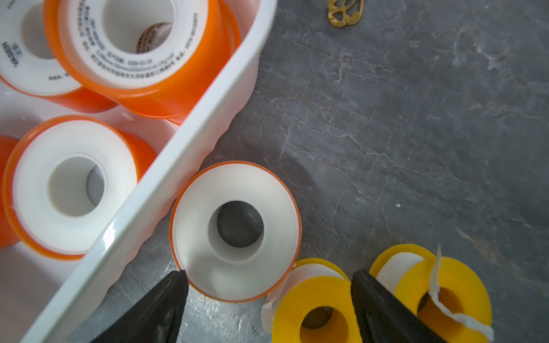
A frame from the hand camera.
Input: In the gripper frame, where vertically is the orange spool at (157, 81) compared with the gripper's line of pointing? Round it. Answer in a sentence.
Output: I'd say 8 cm up.
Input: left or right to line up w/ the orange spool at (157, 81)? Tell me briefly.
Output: Confirmed: left.
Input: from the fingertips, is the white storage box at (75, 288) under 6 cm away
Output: No
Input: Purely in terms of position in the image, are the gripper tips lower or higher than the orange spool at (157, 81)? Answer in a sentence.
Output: In the image, the gripper tips appear lower than the orange spool at (157, 81).
